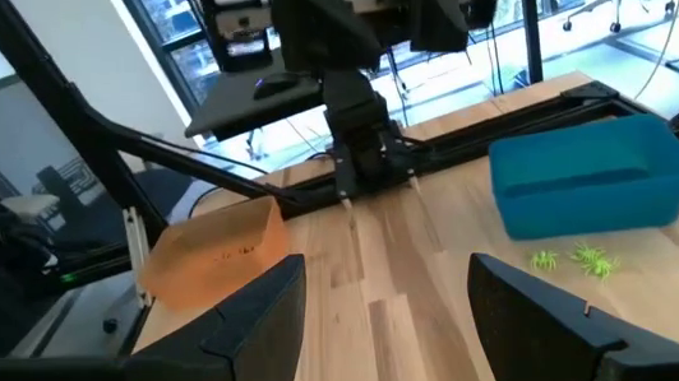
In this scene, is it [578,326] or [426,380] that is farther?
[426,380]

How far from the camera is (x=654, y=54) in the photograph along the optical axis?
2389mm

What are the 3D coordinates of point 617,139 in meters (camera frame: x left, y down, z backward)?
(-0.333, -0.061, -0.483)

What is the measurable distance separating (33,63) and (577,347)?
2.140 ft

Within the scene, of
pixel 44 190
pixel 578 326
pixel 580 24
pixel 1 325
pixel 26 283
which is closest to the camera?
pixel 578 326

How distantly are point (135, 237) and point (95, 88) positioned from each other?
9.956 ft

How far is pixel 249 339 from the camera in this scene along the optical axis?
0.064 metres

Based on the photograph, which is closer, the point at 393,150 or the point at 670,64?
the point at 393,150

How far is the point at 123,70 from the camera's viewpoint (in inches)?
126.27

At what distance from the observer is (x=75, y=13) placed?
2.973 meters

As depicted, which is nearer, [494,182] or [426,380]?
[426,380]

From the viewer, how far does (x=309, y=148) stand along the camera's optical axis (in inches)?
116.49

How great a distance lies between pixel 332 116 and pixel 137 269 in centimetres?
36.0

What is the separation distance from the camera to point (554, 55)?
2.864 m

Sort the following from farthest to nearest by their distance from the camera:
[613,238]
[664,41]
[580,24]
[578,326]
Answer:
[580,24] > [664,41] > [613,238] > [578,326]

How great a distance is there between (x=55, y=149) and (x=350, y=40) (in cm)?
204.4

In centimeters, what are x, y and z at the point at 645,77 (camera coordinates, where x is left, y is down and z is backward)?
(-168.5, -62.6, -221.8)

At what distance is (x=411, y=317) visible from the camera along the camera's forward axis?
425mm

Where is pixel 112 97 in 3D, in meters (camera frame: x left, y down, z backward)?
(1.721, -0.707, -3.210)

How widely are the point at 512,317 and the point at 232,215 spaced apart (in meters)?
0.583

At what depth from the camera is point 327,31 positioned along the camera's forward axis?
0.703 feet

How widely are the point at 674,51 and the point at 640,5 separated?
72.7cm

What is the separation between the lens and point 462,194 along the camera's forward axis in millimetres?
566
